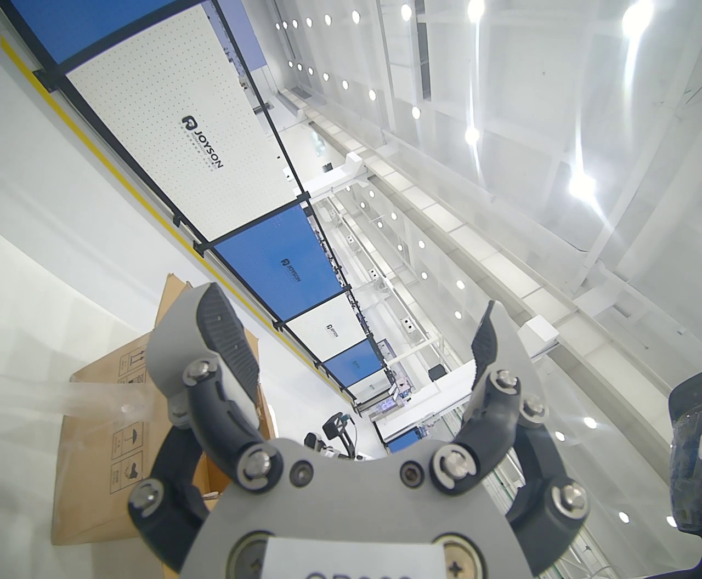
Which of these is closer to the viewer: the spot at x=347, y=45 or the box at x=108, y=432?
The box at x=108, y=432
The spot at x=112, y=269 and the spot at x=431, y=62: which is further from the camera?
The spot at x=431, y=62
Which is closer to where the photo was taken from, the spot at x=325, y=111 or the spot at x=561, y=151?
The spot at x=561, y=151
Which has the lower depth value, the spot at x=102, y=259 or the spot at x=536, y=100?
The spot at x=102, y=259
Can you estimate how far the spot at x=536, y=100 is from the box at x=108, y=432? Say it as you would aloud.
Five hundred thirty-five centimetres
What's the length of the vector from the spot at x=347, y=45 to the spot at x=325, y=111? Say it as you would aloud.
Two hundred thirty-nine centimetres
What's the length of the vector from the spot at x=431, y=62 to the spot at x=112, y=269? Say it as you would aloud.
Five hundred eighty-eight centimetres
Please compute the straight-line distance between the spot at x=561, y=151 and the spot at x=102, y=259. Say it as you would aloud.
Five hundred forty-two centimetres
